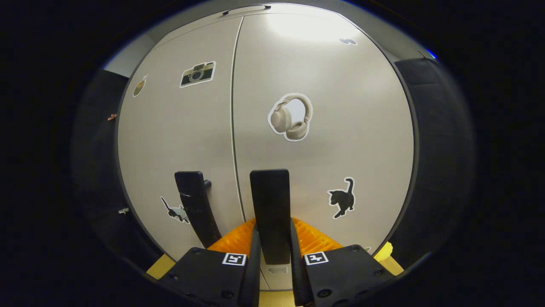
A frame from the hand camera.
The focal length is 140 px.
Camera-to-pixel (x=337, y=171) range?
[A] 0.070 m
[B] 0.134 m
[B]
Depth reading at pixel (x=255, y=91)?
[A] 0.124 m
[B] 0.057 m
[A]
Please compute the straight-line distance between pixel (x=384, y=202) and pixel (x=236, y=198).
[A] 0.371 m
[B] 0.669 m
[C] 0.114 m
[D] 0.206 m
[D]
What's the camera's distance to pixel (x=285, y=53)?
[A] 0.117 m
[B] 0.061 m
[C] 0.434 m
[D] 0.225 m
[A]
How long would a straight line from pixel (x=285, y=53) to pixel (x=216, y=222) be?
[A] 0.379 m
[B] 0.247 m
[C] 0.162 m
[B]
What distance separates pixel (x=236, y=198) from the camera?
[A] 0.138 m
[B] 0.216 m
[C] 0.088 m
[A]
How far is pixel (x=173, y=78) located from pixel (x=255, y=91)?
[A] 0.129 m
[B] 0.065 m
[A]
